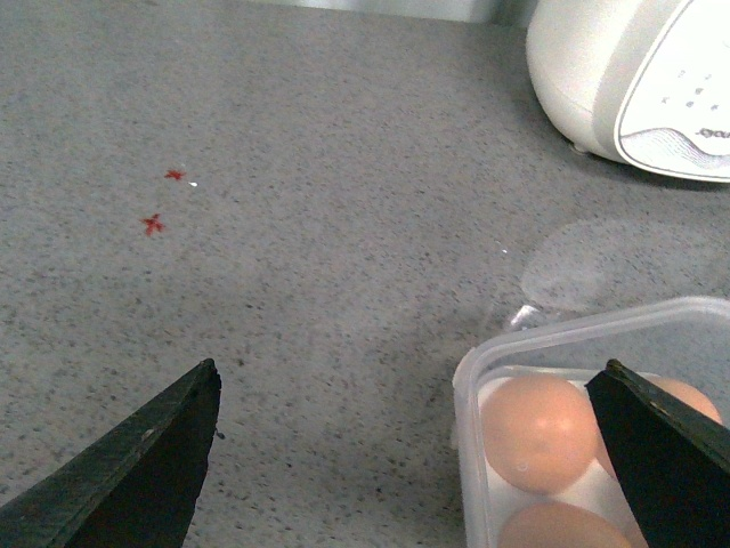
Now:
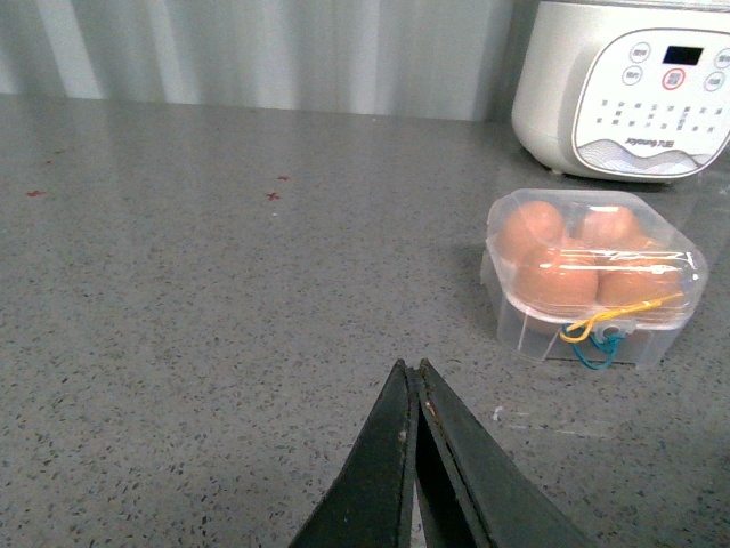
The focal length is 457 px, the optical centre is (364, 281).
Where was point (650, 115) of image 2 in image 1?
out of view
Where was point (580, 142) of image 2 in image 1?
[626, 129]
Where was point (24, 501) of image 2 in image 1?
out of view
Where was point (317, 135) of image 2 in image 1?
[243, 59]
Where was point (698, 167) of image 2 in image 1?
out of view
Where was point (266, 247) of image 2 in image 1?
[120, 371]
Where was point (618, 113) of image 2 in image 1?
[698, 91]
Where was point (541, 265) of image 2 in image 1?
out of view
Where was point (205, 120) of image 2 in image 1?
[76, 22]
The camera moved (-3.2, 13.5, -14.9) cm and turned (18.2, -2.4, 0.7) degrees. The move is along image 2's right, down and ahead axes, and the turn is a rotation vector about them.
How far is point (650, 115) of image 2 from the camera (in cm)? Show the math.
Same point in image 1: out of view, so can't triangulate
Depth ≈ 44.0 cm
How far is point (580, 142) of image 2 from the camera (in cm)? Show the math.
Same point in image 1: (626, 129)
Lens distortion: small
Without the rotation = (626, 129) rotated by (-18.2, 2.4, -0.7) degrees = (636, 275)
Disparity in y = 275 - 142 = 133 px
Pixels from centre = 275 - 281 = -6 px
Depth = (focal length × move down - pixels from centre × move ahead) / disparity = (457 × 13.5 - (-6) × (-14.9)) / 133 = (6169.5 - 89.4) / 133 = 6080.1 / 133 = 45.7 cm
